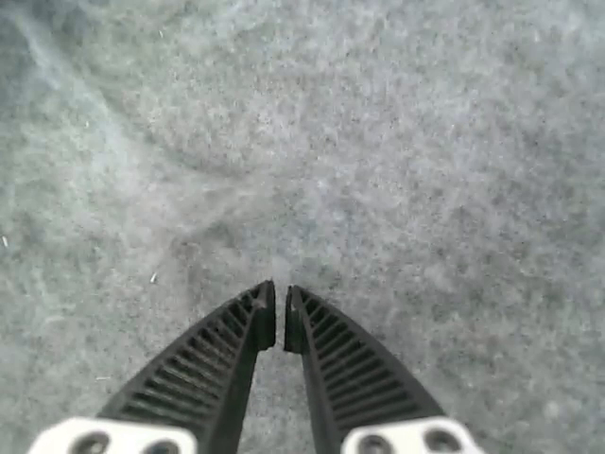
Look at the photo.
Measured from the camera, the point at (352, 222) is 0.14 meters away.
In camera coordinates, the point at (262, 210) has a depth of 0.14 meters.
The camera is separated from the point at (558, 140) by 0.15 meters.
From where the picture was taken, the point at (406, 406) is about 0.08 meters away.
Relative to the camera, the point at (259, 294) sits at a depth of 0.12 meters.
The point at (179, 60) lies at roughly 0.15 meters from the camera.
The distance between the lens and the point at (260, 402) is 0.14 meters.
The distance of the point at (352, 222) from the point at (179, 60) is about 0.08 meters.
